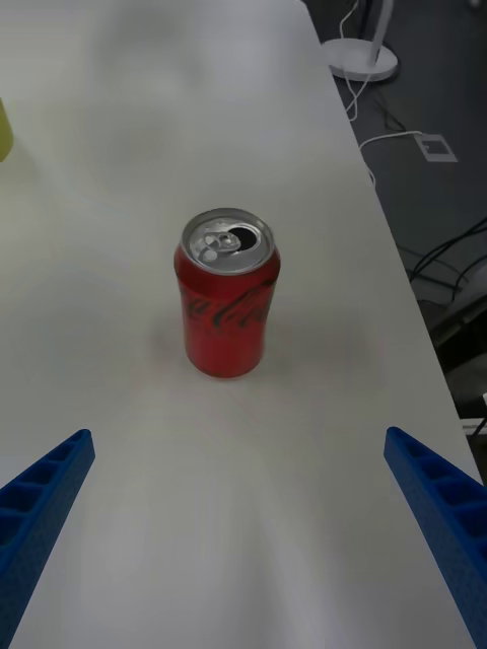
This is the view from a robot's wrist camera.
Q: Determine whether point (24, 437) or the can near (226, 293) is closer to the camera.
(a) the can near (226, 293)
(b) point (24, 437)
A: a
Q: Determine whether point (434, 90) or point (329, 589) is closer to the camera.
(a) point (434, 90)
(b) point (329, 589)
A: b
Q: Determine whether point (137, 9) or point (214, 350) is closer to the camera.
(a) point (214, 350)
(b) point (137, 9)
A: a
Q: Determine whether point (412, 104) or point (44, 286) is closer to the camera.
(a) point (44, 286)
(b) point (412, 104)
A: a
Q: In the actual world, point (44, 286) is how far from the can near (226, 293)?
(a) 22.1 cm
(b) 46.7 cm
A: a
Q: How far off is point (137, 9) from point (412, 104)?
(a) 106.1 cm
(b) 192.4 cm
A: b
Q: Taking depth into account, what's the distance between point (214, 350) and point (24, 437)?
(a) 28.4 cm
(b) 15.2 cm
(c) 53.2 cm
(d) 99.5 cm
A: b
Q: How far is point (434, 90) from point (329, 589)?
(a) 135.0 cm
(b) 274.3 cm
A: b
